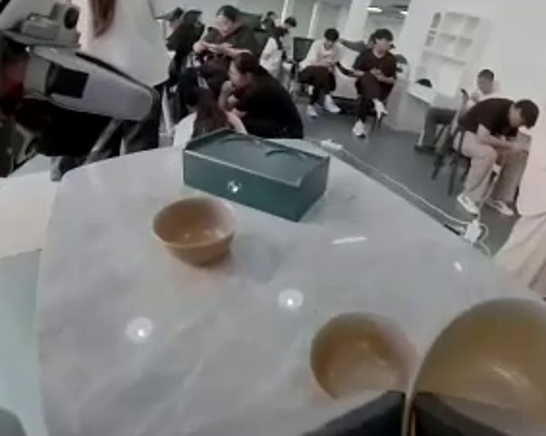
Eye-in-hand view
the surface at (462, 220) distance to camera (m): 2.06
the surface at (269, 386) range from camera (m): 0.28
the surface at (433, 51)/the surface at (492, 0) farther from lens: surface at (433, 51)
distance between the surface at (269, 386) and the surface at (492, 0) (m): 4.73
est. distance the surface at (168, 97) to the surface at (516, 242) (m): 3.49
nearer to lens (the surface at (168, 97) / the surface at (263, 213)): surface at (263, 213)
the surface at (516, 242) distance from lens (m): 0.88
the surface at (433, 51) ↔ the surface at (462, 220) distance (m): 3.15
